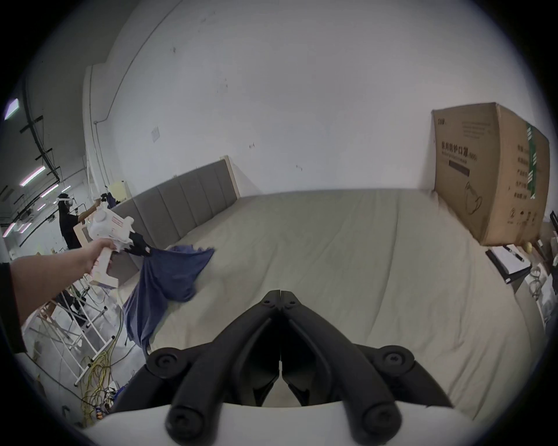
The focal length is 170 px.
Of the spot at pixel [161, 163] and the spot at pixel [303, 175], the one with the larger depth is the spot at pixel [161, 163].
The real-world distance between the spot at pixel [390, 231] and the spot at pixel [201, 307] is approximately 675 mm.
The distance between the camera and the spot at pixel [201, 307] comes out to 411 mm.
The distance from the camera to the spot at pixel [262, 102] is 941 mm.
Of the spot at pixel [390, 231] and the spot at pixel [211, 184], the more remote from the camera is the spot at pixel [211, 184].
Along the camera's viewing axis, the spot at pixel [211, 123] is 1172 mm out.
